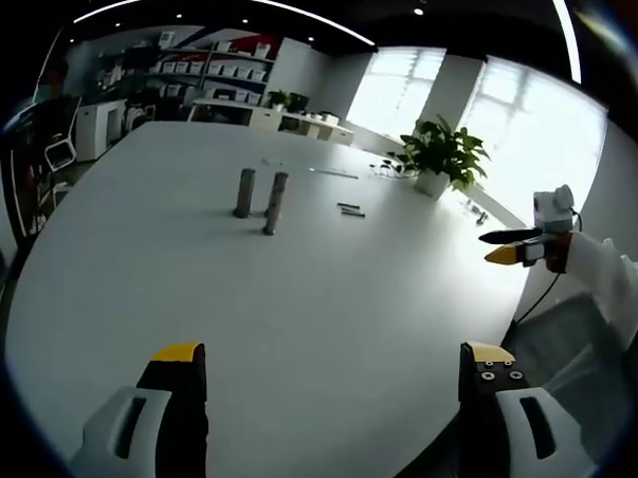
estimated depth of the spot at pixel <359, 89>: 373 cm
estimated depth of the spot at pixel <362, 280>: 27 cm
estimated depth of the spot at pixel <366, 128>: 364 cm
